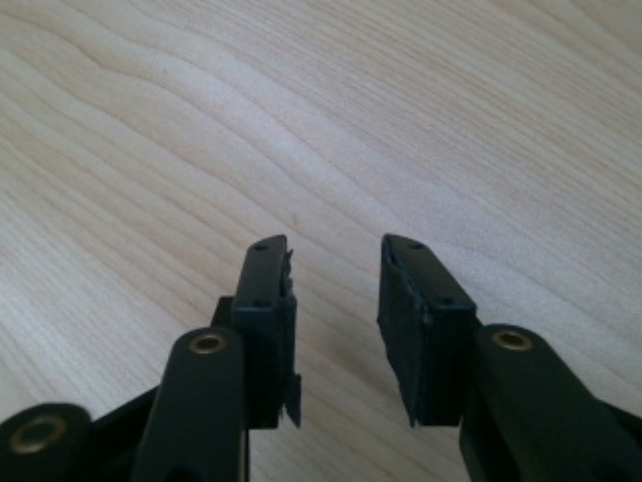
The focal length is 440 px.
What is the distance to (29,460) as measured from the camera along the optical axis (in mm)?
50

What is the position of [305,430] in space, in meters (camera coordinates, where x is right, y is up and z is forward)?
(-0.005, -0.055, 0.126)

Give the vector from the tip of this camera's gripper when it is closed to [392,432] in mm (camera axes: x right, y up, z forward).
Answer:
(18, -49, 14)

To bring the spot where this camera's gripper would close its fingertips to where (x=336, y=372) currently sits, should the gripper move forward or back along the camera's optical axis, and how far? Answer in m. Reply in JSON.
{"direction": "forward", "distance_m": 0.018}

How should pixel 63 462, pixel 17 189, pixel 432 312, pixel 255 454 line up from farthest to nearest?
pixel 17 189 → pixel 255 454 → pixel 432 312 → pixel 63 462

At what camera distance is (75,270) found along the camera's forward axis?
13.7 centimetres

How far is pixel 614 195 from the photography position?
0.483 ft

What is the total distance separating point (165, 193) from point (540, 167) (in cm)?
12.6

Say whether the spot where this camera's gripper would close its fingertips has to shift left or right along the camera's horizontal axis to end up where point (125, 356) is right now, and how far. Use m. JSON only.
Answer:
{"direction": "left", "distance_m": 0.063}

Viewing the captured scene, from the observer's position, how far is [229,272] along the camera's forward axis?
138 millimetres

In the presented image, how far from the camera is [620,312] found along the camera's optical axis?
0.14 metres

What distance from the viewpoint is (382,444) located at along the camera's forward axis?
0.13m

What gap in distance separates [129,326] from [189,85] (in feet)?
0.29

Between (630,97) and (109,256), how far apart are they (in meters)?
0.19

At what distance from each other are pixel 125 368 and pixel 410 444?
8.7cm

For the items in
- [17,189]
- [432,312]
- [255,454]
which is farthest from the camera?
[17,189]

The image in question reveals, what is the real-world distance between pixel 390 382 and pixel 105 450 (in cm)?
8.8

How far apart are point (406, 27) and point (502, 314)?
10.8cm

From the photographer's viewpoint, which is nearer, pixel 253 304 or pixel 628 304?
pixel 253 304

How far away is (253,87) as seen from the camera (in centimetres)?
15.6

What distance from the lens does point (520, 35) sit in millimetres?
163

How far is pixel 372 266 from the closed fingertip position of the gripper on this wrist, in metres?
0.03

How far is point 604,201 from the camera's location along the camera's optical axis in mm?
147

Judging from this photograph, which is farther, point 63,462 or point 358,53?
point 358,53

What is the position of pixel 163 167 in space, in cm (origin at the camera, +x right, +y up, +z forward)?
(-5.4, 2.5, 14.7)

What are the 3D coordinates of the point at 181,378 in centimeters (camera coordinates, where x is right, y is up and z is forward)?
(-2.0, -2.0, 6.2)

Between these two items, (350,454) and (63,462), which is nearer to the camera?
(63,462)
